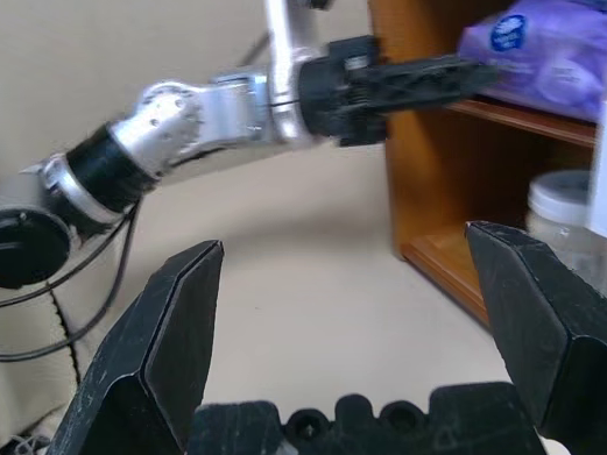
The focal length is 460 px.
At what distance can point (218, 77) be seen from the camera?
312 millimetres

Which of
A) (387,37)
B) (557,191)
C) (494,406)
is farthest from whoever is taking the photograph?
(387,37)

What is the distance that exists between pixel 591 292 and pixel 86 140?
0.318 meters

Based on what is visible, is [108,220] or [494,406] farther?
[108,220]

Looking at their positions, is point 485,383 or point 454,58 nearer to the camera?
point 485,383

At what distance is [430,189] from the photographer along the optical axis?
1.360ft

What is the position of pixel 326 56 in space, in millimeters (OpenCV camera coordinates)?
(15, -109, 286)

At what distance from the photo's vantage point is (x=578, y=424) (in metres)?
0.072

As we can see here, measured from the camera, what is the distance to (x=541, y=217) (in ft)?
0.845

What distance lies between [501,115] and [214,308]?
0.735 ft

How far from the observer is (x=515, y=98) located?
0.251m

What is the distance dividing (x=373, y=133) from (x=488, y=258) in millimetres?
214

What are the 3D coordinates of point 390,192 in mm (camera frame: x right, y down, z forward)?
(78, -31, 408)

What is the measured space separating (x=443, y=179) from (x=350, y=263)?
0.118 metres

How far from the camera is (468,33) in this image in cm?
27.0

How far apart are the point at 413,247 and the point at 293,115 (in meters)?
0.188

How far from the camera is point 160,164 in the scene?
0.317 m

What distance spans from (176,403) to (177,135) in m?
0.260

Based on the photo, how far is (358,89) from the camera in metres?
0.278

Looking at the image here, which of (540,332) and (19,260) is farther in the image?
(19,260)

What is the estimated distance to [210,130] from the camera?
314 millimetres

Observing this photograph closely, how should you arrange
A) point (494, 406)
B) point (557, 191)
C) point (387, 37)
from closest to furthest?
point (494, 406)
point (557, 191)
point (387, 37)

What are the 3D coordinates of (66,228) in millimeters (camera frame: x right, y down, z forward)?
(-165, 1, 312)
